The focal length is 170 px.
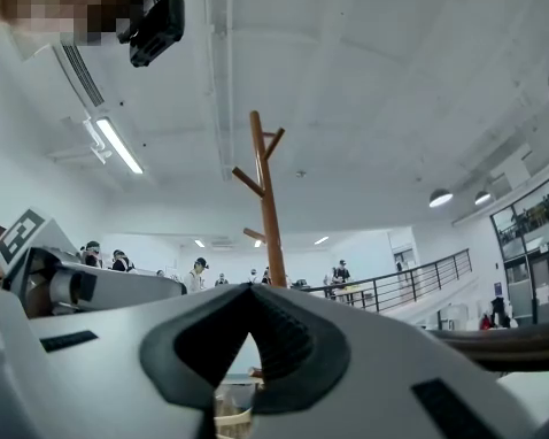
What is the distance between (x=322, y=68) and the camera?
174.2 cm

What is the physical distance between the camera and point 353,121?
102.38 inches

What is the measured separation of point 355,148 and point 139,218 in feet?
15.92

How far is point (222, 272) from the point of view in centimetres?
417.4

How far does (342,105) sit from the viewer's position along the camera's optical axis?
2.30 meters

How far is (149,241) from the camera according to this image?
11.878 ft

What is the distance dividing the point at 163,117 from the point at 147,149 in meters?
0.86

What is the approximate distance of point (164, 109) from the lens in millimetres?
1855

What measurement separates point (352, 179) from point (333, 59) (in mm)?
2835

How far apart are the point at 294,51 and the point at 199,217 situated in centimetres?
328.8

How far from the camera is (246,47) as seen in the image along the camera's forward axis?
1.41 metres

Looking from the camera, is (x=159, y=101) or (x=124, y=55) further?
(x=159, y=101)

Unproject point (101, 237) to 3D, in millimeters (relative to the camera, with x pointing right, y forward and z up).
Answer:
(-3948, 2887, -553)

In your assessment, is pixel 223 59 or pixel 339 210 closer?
pixel 223 59

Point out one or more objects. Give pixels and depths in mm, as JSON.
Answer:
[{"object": "rack", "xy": [264, 203], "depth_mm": 395}]

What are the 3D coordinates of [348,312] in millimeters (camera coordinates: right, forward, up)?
(34, 74, -43)

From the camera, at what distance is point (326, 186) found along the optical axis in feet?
12.89

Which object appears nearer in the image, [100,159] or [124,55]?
[124,55]
